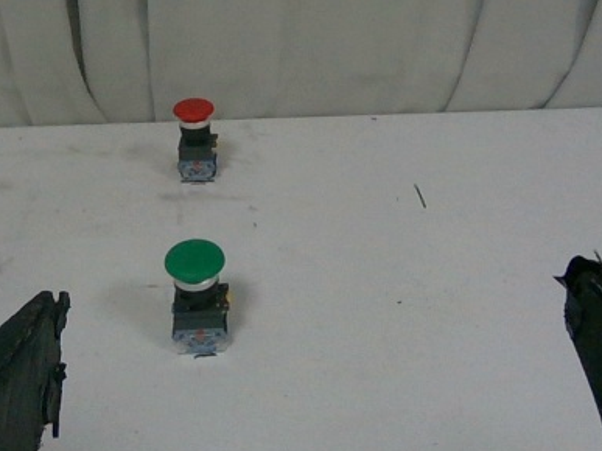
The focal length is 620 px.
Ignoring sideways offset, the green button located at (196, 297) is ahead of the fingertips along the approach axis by 22 centimeters.
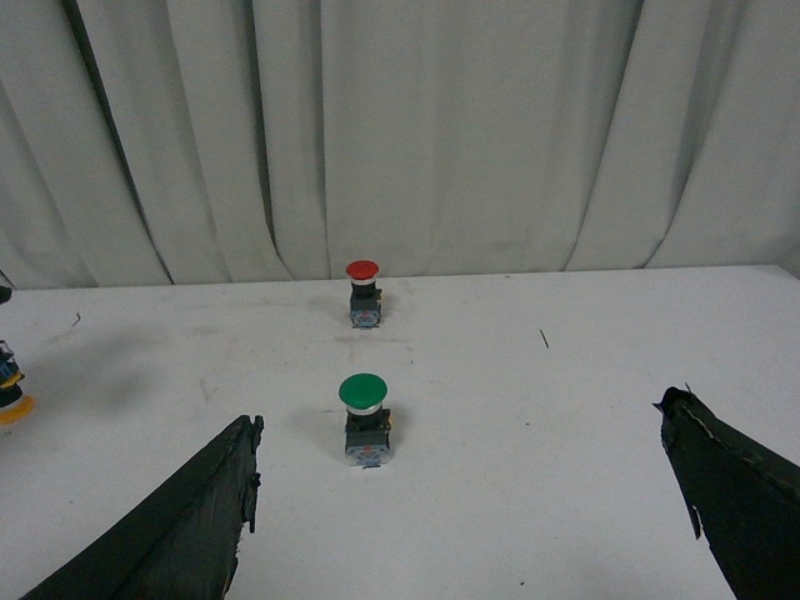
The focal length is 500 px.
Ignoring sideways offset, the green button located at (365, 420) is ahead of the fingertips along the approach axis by 22 centimeters.
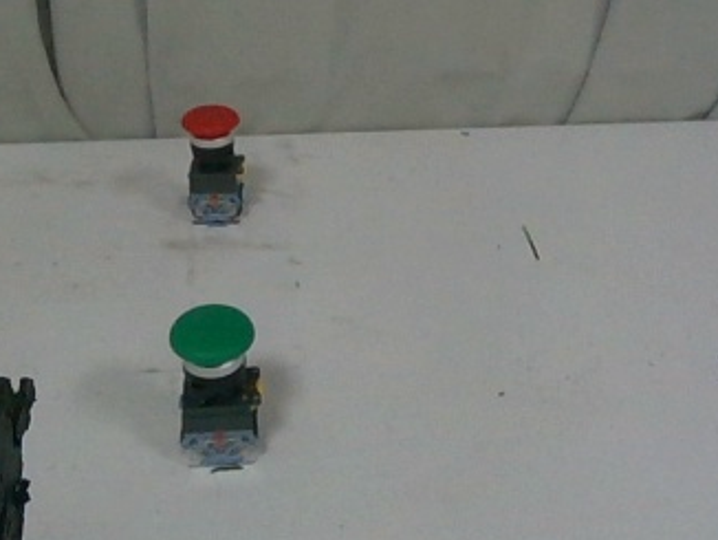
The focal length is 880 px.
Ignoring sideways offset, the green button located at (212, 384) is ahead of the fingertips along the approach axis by 22 centimeters.
